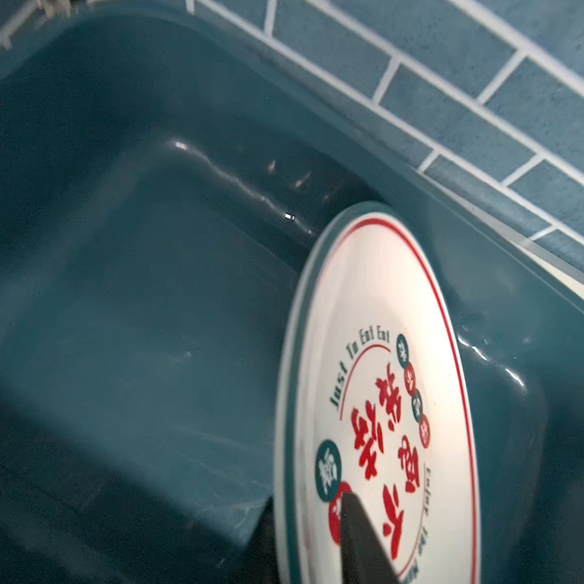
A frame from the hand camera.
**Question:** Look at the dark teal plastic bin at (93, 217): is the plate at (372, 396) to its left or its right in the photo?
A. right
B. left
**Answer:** A. right

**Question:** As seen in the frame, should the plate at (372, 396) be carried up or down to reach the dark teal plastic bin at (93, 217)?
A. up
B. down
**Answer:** A. up

